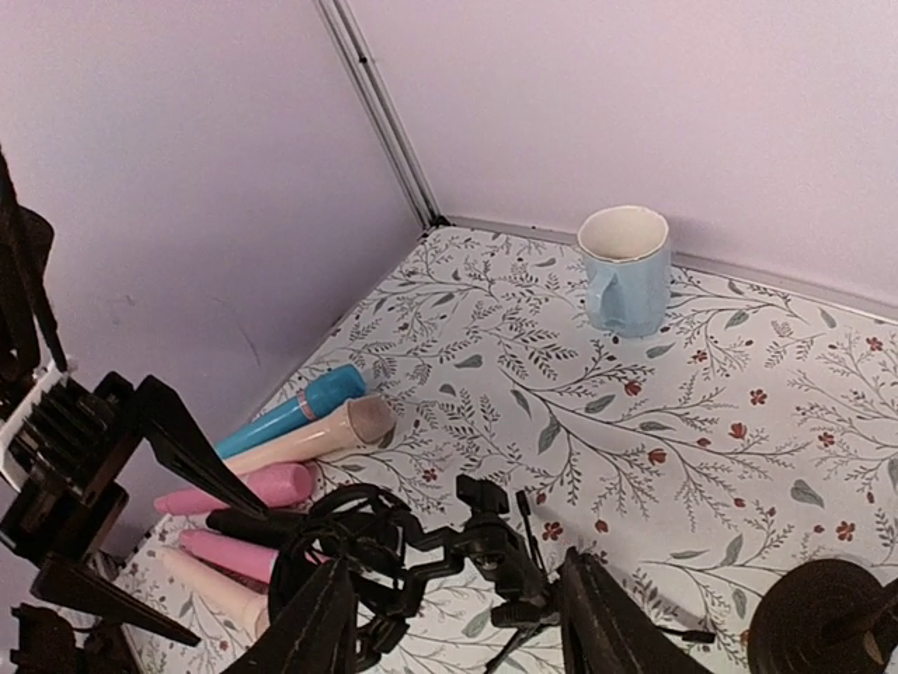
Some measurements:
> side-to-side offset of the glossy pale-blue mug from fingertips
About 6.3 inches right.
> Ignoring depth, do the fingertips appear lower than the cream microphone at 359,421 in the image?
Yes.
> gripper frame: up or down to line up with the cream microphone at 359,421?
Shift down.
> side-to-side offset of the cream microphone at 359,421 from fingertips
3.4 inches left, more or less.
